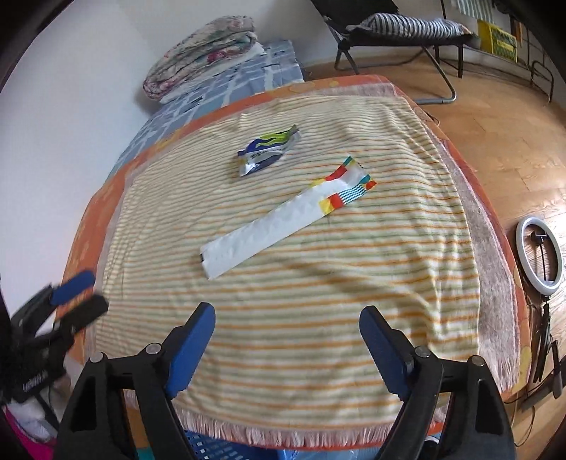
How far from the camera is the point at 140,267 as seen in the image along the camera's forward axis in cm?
27.5

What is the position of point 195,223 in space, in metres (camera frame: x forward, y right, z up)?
(0.271, -0.119, 0.031)

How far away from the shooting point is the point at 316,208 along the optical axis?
0.211 metres

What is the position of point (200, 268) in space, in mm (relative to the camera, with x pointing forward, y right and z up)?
(236, -97, -25)

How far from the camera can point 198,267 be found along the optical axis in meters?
0.237

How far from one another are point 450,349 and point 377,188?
17.5 cm

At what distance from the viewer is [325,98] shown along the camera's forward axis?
320 mm

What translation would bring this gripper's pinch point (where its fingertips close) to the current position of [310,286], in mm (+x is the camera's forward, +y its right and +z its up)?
(59, 22, 2)

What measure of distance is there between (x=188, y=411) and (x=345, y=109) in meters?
0.463

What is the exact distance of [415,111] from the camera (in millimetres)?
261

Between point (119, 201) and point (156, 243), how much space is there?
293mm

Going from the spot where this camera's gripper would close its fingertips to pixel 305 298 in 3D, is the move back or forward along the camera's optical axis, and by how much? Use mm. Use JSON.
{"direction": "forward", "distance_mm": 56}

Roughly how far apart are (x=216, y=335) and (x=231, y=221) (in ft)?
0.425

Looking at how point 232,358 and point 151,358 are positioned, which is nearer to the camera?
point 151,358

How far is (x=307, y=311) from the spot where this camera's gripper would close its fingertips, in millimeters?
56

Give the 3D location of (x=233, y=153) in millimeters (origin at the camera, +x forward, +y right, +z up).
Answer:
(316, -81, 147)

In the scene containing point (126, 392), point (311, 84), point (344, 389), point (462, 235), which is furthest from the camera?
point (311, 84)

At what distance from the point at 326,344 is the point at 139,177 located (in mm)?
512

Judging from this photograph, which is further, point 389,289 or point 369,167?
point 369,167

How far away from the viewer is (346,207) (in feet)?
0.703

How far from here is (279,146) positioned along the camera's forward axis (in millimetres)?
266

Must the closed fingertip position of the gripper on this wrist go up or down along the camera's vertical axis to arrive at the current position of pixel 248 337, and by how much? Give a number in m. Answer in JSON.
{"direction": "down", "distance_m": 0.046}

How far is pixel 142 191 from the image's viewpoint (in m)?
0.372

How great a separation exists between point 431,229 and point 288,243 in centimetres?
14.4

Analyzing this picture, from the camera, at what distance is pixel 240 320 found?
19.4cm

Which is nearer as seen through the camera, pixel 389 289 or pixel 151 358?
pixel 151 358

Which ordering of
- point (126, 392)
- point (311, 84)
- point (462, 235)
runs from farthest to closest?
point (311, 84), point (126, 392), point (462, 235)
